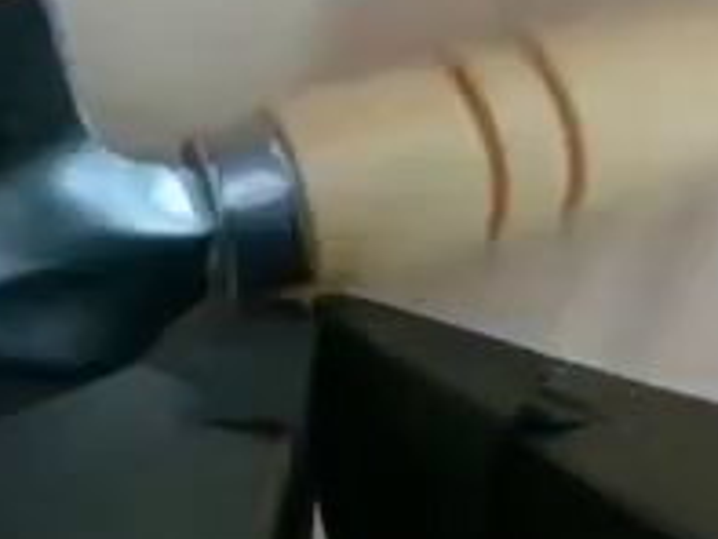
- Find the depth of the spot at pixel (x=67, y=180). Report lengths in centimeters. Digits only.
= 9.1
- Tell me the distance from the viewpoint to the light wooden handle located at (x=705, y=81). Report lengths in centimeters. Digits only.
= 12.2
- Camera-to-spot at pixel (x=446, y=27) range? Report lengths in centimeters. Digits only.
= 11.7
- Quick one: depth of the spot at pixel (x=340, y=220)? Report lengths in centimeters. Digits only.
= 10.2
- The spot at pixel (x=420, y=442) is how far from the camera? Report lengths in centimeters. Digits only.
= 7.6
- What depth would a depth sensor at the camera report for the spot at pixel (x=143, y=81)? Report lengths in centimeters. Digits only.
= 10.4
- Camera-to-spot at pixel (x=326, y=122) range? Report lengths in centimeters. Digits only.
= 10.4
- Kindly provide the distance between the spot at pixel (x=143, y=81) and the light wooden handle located at (x=705, y=81). Report lengths in centimeters. Digits only.
= 5.6
